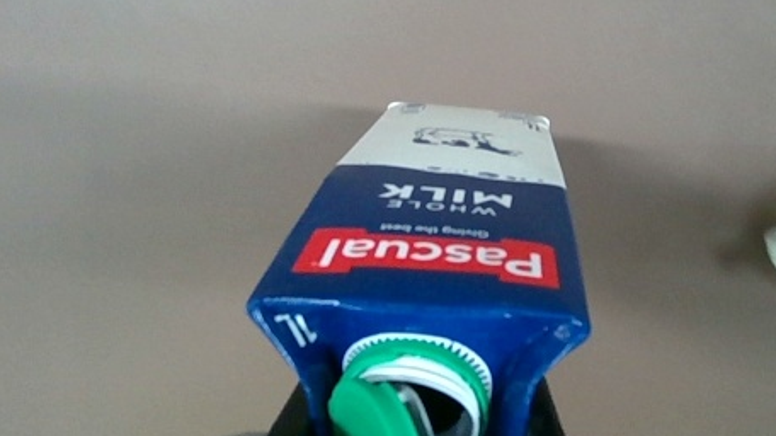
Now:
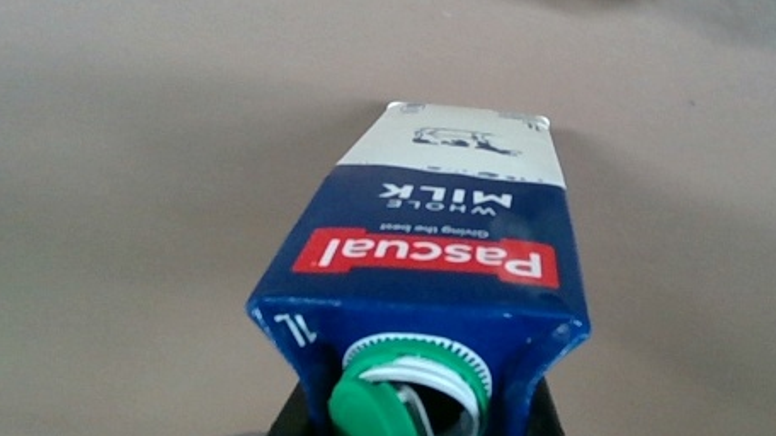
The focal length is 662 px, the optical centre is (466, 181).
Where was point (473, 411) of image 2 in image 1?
moved
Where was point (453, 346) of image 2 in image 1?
moved
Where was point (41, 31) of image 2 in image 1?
hidden
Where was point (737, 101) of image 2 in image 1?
out of view
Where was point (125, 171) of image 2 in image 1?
hidden
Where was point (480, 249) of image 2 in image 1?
moved
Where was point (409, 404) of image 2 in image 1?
moved
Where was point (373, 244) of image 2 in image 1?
moved
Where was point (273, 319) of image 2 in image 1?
on the gripper
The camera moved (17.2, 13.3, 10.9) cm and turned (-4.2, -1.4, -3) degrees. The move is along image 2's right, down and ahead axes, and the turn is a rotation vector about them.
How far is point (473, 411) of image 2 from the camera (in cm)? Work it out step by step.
In image 1: it moved, so can't triangulate
Estimated depth ≈ 11.8 cm
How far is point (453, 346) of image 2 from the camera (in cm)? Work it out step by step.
In image 1: it moved, so can't triangulate
Estimated depth ≈ 11.8 cm
